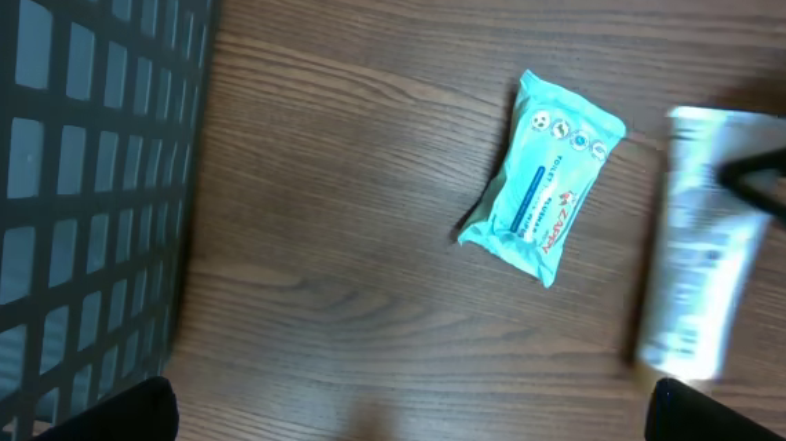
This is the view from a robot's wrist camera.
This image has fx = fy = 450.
Q: up or down, end-effector frame, gripper line to the basket at pixel <72, 204>, how far
Report lengths in cm.
A: Up by 0.9 cm
Q: The teal packet at pixel <542, 178> vs the tube at pixel <706, 252>, closer to tool tip?
A: The teal packet
Q: Forward gap along the approach axis between gripper tips and the basket at pixel <72, 204> in cm?
A: About 9.5 cm
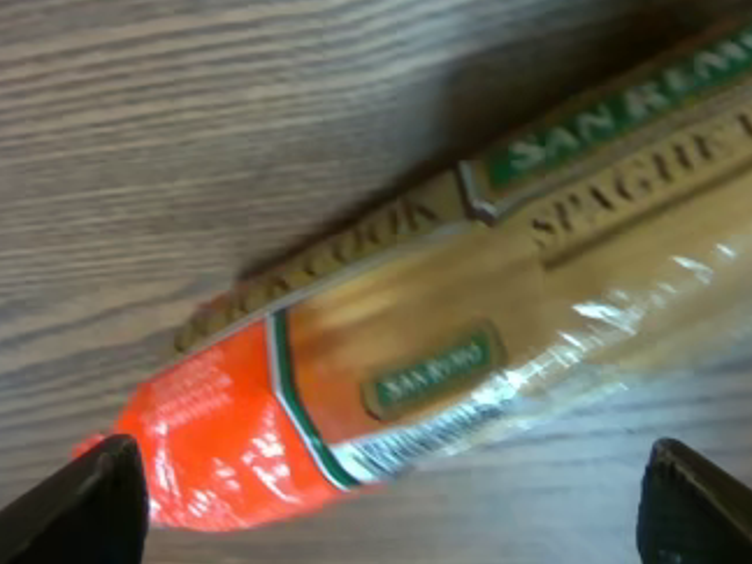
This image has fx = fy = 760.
Q: up or down, end-effector frame, gripper line to the pack at pixel <632, 254>, how far
Report lengths in cm.
A: Up by 0.9 cm
Q: Forward gap along the approach axis between gripper tips and the pack at pixel <632, 254> in cm?
A: About 4.3 cm
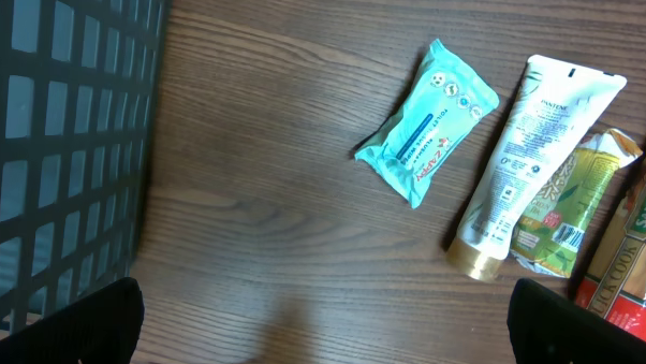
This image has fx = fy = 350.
Q: Forward gap along the approach axis between gripper tips and the green tea packet at pixel <564, 206> in cm?
A: About 19.1 cm
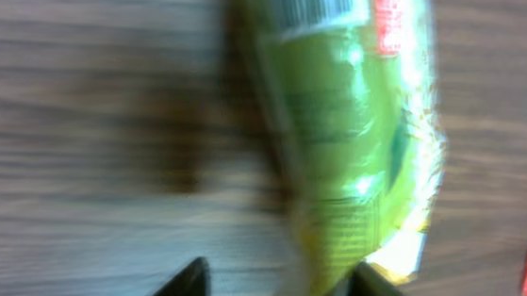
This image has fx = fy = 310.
Q: Forward gap along the approach axis between gripper tips and the green packet at pixel <341, 136> in cm?
A: About 1.3 cm
